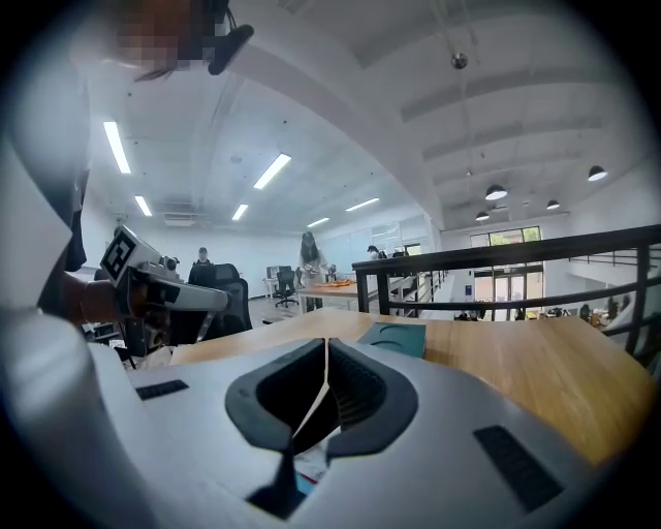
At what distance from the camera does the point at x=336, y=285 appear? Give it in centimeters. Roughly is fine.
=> 187 cm
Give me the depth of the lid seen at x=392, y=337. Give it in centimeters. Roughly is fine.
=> 35 cm
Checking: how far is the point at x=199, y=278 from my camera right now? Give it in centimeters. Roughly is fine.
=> 88 cm
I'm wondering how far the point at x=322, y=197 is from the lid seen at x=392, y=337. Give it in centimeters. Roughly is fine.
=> 565 cm
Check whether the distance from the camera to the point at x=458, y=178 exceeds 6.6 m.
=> nope
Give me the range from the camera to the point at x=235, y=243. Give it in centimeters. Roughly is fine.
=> 530 cm
